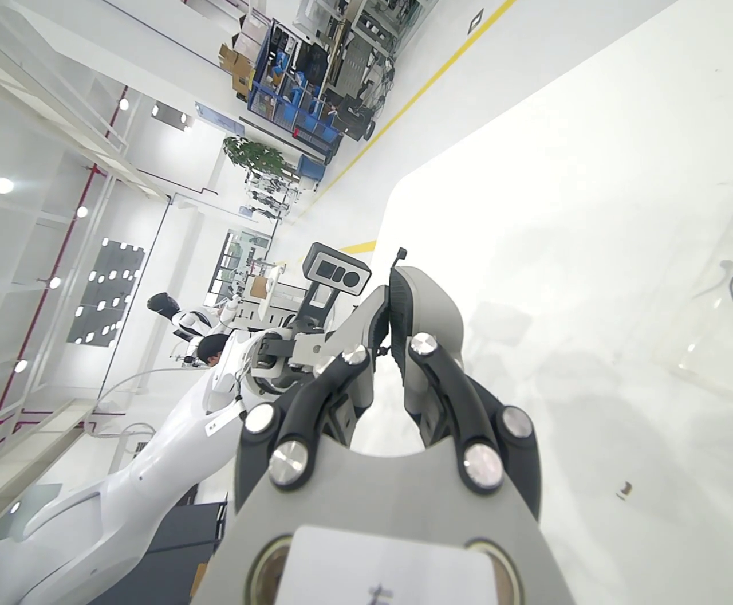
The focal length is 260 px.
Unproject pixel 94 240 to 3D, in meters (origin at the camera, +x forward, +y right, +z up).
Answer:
(4.987, -5.763, 0.825)

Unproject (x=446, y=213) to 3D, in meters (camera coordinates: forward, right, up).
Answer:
(0.403, 0.091, 0.109)

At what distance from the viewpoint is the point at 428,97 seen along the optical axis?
2227 millimetres

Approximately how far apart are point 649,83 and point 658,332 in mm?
210

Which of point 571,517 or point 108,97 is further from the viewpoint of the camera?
point 108,97

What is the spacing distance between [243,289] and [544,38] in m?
3.281

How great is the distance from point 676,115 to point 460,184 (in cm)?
22.9

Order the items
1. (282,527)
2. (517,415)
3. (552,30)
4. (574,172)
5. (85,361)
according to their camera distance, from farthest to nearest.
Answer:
(85,361), (552,30), (574,172), (517,415), (282,527)

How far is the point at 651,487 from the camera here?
0.151m

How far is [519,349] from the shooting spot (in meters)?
0.242

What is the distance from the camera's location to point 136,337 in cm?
511.3

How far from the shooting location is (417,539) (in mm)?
46

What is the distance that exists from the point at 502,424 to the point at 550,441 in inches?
7.32

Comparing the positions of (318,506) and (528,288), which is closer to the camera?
(318,506)

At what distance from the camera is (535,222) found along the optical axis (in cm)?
26.8

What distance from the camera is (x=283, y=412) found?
0.074 meters

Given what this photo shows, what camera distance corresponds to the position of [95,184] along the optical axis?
500.3 cm
